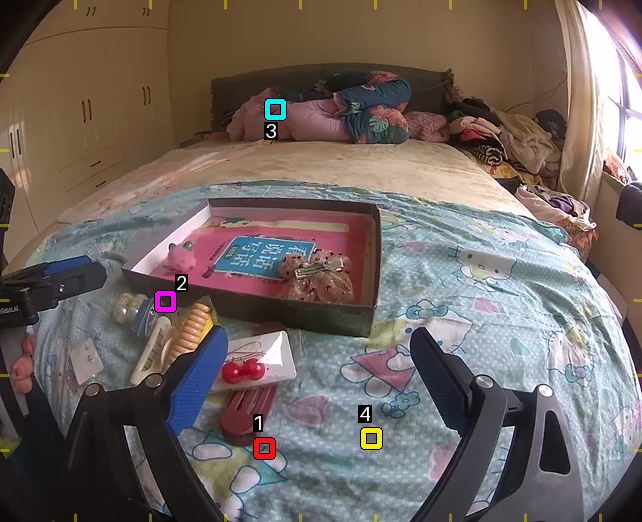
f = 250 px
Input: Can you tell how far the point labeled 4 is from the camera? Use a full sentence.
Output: The z-distance from the camera to the point labeled 4 is 13.7 centimeters.
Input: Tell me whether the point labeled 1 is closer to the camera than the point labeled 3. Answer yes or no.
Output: Yes.
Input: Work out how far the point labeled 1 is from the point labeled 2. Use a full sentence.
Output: Measured point to point, the point labeled 1 and the point labeled 2 are 19.3 centimeters apart.
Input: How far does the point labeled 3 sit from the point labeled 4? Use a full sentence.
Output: Measured point to point, the point labeled 4 and the point labeled 3 are 150.8 centimeters apart.
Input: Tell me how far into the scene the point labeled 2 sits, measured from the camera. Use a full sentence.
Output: The point labeled 2 lies at roughly 24.0 centimeters from the camera.
